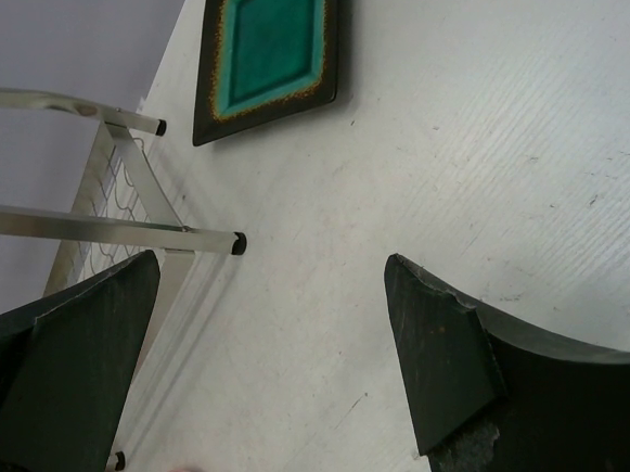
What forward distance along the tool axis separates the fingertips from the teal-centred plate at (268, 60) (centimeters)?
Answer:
~30 centimeters
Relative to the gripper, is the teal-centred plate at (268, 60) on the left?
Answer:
Yes
